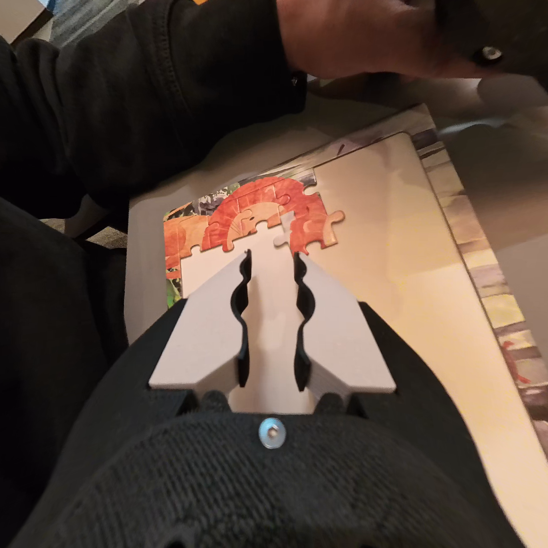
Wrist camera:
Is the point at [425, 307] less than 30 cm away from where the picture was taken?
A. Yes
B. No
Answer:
A. Yes
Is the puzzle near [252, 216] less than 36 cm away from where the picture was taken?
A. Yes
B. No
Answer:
A. Yes
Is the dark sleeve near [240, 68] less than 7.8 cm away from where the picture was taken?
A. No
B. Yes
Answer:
A. No
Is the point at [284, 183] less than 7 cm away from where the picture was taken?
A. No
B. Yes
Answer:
A. No
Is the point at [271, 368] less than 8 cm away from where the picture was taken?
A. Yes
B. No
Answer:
B. No
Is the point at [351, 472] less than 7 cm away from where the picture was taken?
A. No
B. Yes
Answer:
B. Yes
